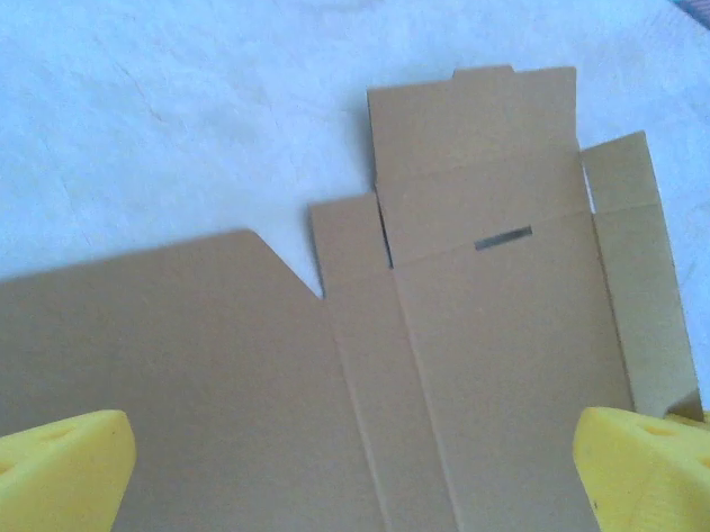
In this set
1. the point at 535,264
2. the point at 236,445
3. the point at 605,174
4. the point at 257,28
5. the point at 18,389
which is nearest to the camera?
the point at 18,389

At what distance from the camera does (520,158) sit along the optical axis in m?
0.278

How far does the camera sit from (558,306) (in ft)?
0.931

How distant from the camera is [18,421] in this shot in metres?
0.138

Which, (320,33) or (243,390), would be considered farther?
(320,33)

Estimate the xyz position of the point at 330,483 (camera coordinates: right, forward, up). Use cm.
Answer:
(-1.1, 19.1, -9.5)

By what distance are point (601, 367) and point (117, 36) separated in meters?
0.331

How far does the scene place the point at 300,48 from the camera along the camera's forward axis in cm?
20.4

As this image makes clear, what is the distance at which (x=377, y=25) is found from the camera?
228 mm

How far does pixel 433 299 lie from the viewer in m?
0.230

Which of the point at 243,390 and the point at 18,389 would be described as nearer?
the point at 18,389

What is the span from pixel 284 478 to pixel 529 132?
0.812 feet

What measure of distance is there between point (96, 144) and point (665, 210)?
412 millimetres

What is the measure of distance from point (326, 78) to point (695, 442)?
0.194m

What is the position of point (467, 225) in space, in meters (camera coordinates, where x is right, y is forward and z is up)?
(0.063, 0.248, 0.023)

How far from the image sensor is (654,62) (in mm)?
383

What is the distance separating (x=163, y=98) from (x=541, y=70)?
0.248 meters

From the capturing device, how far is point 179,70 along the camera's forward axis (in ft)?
0.571

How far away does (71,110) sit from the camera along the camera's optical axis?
0.503 feet

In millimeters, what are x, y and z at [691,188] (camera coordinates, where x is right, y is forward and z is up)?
(303, 397, 70)

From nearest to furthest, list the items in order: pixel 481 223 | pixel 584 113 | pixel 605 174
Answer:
pixel 481 223 → pixel 605 174 → pixel 584 113

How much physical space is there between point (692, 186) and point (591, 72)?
0.163 metres
